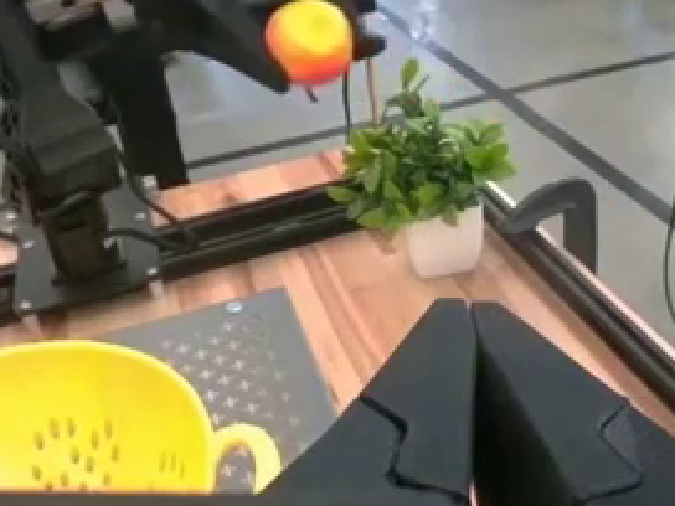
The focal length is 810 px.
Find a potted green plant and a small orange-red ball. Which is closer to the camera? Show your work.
Potted green plant: at (423, 162), depth ~ 63.3 cm
Small orange-red ball: at (306, 31), depth ~ 28.2 cm
Comparison: 28.2 < 63.3
Answer: small orange-red ball
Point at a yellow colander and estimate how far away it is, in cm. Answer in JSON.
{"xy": [70, 415], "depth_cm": 30.3}
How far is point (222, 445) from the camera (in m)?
0.248
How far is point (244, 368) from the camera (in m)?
0.386
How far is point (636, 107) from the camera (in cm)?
293.2
